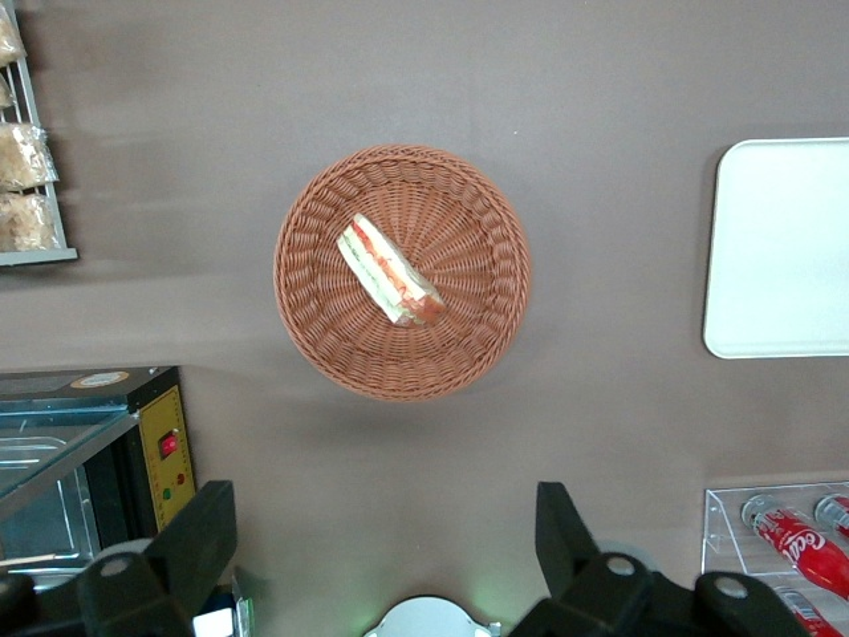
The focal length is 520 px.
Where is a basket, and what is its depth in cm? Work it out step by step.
Location: (464, 339)
Endpoints: (402, 146), (402, 400)
Size in pixels = 400 - 146 = 254 px
Actual size: about 29.0 cm
Distance = focal length * actual size / size in pixels = 520 * 29.0 / 254 = 59.4 cm
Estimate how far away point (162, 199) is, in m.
0.63
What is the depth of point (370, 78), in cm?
59.6
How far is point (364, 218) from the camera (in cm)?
58.6
